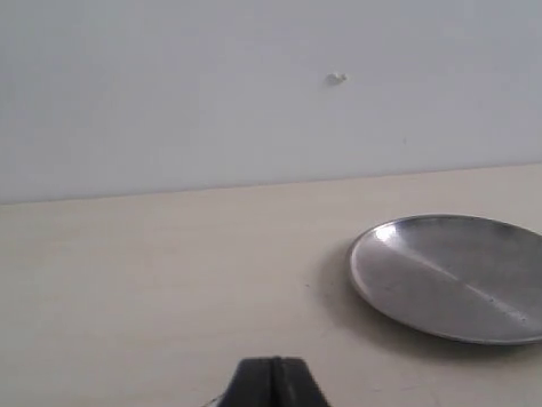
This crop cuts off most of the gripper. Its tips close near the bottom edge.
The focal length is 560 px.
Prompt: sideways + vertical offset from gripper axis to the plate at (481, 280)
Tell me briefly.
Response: Shift 18.5 cm right and 13.0 cm down.

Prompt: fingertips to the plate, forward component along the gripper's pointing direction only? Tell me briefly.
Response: 35.8 cm in the pointing direction.

